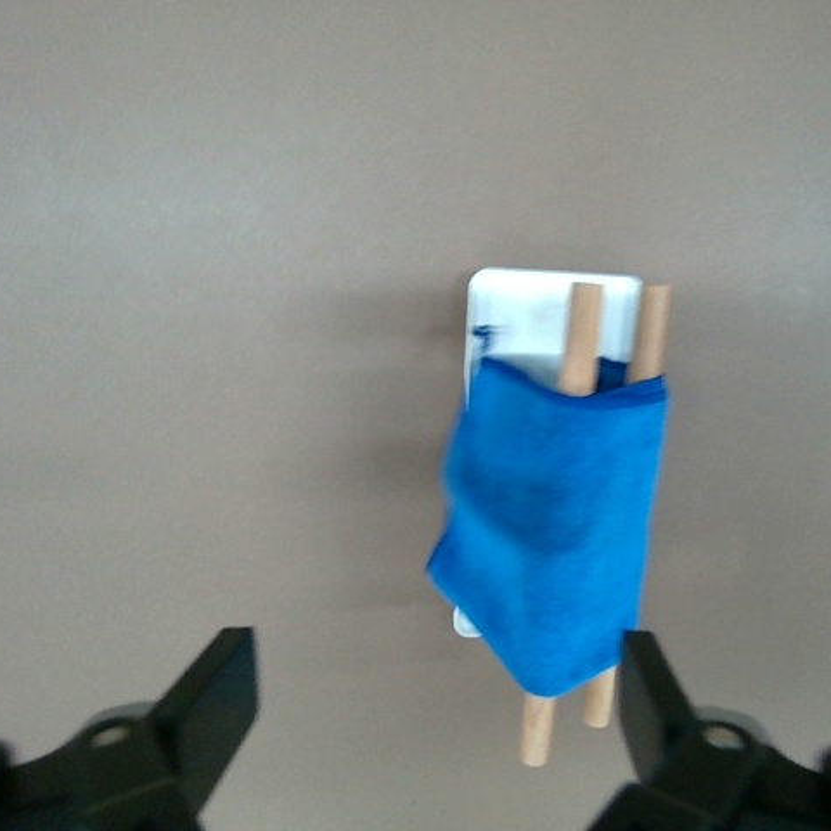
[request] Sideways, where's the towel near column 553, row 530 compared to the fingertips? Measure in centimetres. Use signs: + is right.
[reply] 4.3
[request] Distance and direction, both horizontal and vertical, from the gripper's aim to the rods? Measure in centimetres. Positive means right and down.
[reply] 5.5, -8.8
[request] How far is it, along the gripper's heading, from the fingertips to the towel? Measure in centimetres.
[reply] 14.2
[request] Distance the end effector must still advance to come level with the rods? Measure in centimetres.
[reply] 14.5
